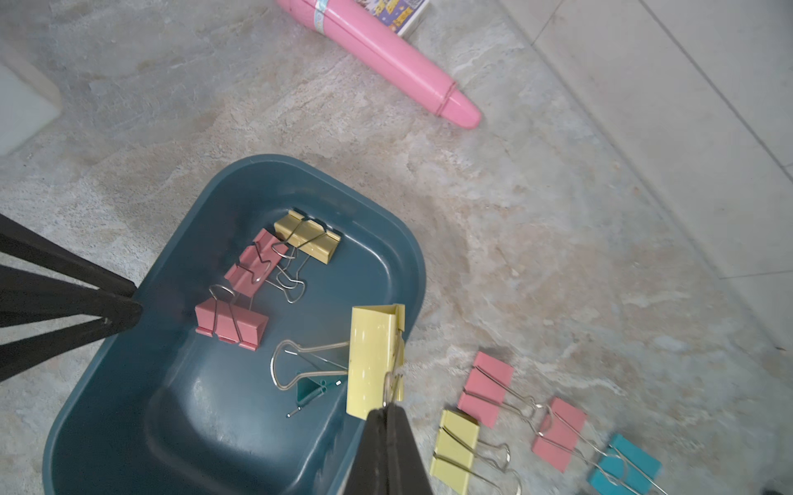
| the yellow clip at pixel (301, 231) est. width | 0.026 meters |
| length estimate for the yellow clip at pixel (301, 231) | 0.052 meters |
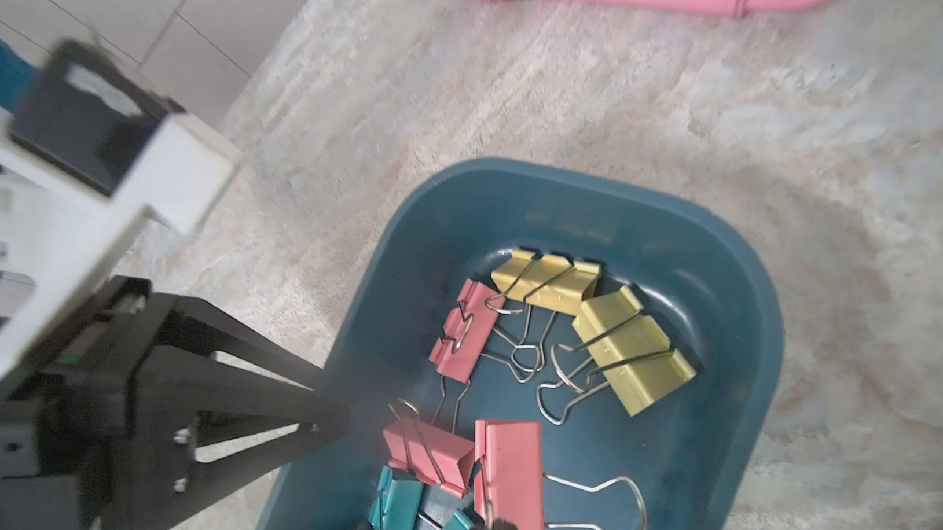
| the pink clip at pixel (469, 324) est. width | 0.026 meters |
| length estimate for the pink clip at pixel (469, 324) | 0.050 meters |
